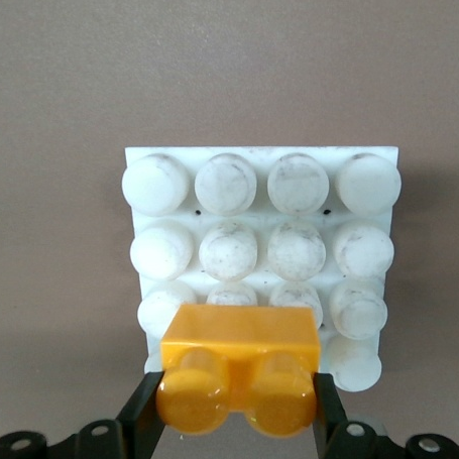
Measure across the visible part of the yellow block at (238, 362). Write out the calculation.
Physical size ≈ 4.6 cm
Edge pixels: (237, 410), (240, 306)
Apparent size = sqrt((240 - 237)^2 + (410 - 306)^2) = 104 px
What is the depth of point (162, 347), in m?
0.152
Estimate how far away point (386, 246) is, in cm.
18.5
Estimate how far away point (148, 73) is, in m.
0.177
